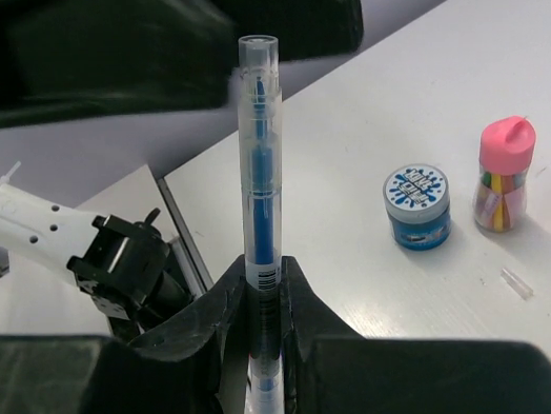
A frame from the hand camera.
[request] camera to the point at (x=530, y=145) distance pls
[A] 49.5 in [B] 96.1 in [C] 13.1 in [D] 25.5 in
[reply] [C]
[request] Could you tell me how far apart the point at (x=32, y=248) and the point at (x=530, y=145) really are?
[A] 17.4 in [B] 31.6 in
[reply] [A]
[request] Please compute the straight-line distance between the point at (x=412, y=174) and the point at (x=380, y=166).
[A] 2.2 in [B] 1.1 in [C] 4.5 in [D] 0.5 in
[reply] [C]
